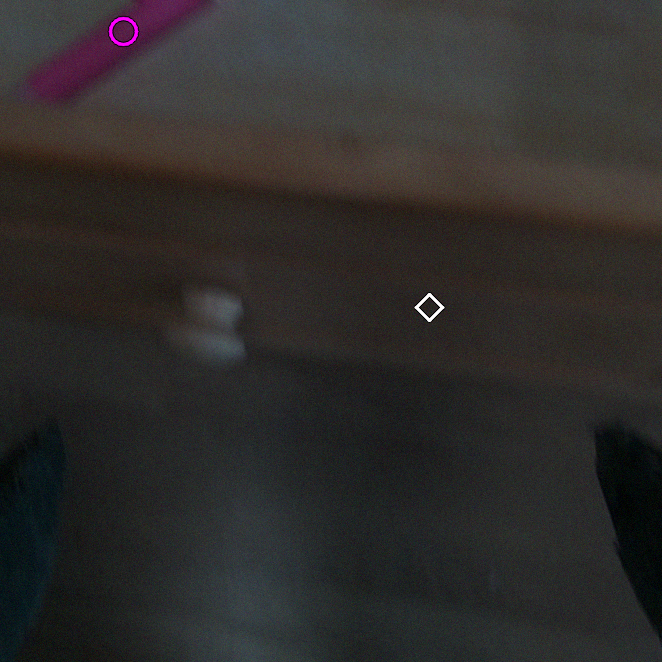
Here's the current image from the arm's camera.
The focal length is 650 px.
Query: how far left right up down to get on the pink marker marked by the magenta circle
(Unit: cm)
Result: 6.7 left, 3.2 up
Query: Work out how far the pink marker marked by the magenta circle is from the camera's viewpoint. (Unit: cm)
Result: 26.1
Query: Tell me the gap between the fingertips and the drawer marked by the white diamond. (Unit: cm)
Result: 8.7
